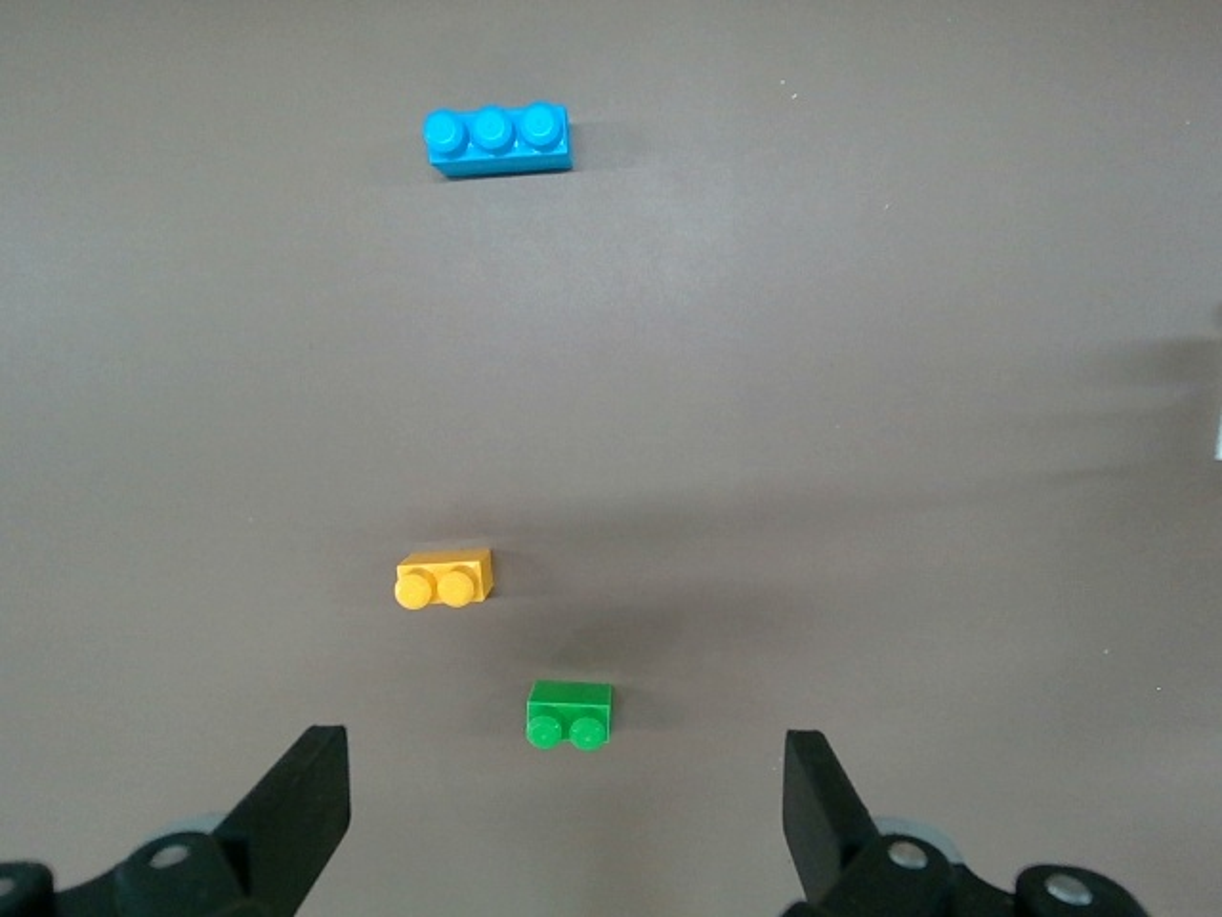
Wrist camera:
how far away is the yellow block at pixel (443, 577) from the blue three-stud brick at pixel (495, 138)
Answer in cm.
Answer:
30.0 cm
What does the green two-stud brick at pixel (569, 715) measure across in cm?
Answer:
6.4 cm
distance from camera to the green two-stud brick at pixel (569, 715) in cm?
Answer:
55.1 cm
What depth does the camera see the yellow block at in cm?
Answer:
52.7 cm
